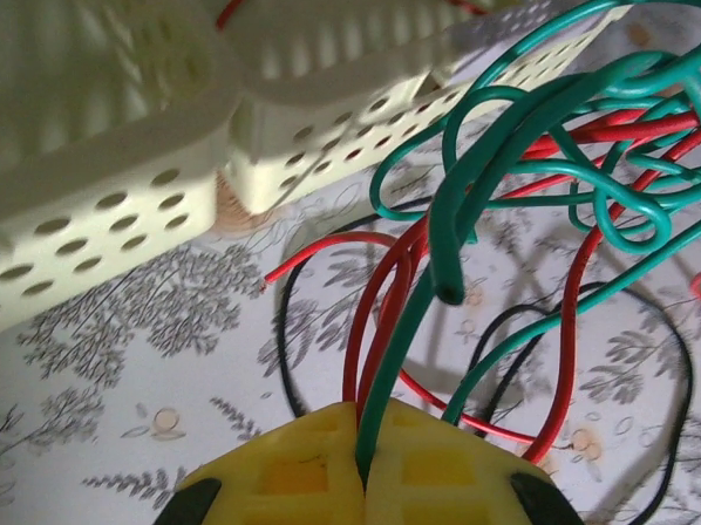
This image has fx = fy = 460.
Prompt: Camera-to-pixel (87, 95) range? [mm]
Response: 181 millimetres

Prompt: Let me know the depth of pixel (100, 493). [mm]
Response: 141 millimetres

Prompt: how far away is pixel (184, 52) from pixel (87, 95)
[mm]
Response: 92 millimetres

